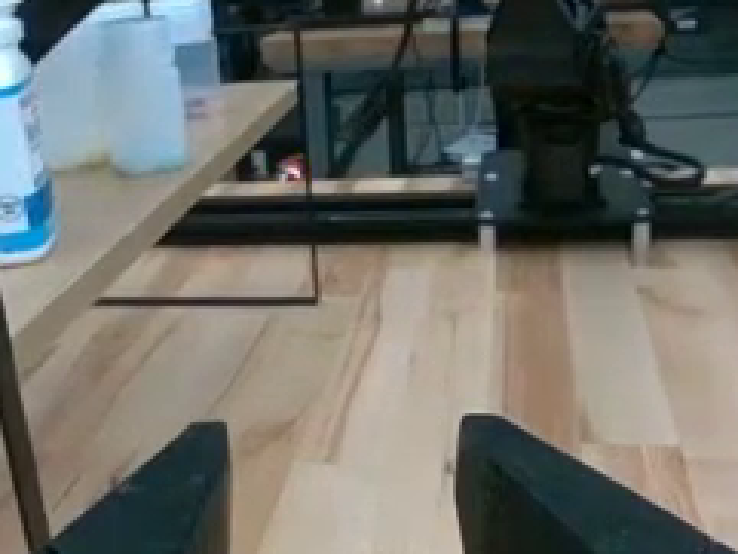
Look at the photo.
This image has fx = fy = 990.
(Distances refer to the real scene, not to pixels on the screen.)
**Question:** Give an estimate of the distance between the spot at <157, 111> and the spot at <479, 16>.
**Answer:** 170 cm

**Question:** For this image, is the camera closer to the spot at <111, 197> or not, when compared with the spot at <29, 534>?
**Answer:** No

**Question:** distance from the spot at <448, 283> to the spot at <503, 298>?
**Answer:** 4 cm

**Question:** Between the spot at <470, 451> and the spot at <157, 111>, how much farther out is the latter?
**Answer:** 30 cm

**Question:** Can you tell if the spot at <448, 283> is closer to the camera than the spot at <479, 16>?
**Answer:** Yes

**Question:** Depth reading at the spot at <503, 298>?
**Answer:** 65 cm

